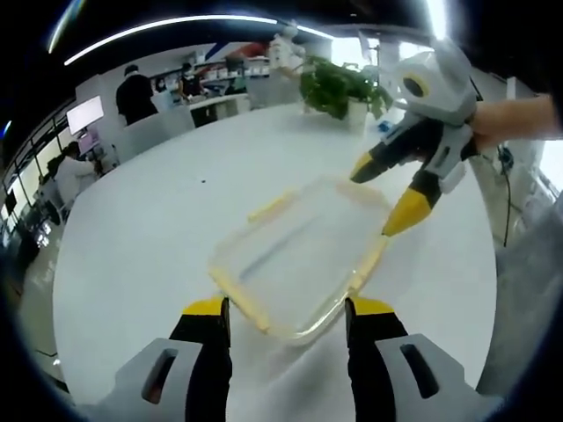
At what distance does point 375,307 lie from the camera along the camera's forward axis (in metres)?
0.083

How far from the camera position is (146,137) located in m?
0.653

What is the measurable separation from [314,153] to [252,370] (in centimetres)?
48.8

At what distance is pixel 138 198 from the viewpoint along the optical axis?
390 mm

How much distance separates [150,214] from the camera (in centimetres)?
33.0

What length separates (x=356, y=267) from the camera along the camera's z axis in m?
0.197

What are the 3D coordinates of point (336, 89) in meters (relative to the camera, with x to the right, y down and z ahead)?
(0.168, -0.419, 0.517)

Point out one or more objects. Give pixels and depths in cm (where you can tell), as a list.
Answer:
- potted plant (339,88): 51.2 cm
- clear plastic food container (299,259)
- round white table (149,229): 29.2 cm

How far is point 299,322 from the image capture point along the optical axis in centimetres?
15.1

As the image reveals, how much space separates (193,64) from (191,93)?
0.759 metres

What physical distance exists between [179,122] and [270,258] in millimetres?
924

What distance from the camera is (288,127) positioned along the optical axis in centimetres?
72.5

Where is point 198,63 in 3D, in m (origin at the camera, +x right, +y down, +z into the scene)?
(-1.962, -3.309, 2.794)

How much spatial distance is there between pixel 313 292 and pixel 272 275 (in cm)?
4.7

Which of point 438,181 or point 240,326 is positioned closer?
point 438,181

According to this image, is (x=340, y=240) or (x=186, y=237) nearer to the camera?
(x=340, y=240)

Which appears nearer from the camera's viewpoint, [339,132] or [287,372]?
[287,372]

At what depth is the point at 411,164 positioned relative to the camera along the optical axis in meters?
0.436
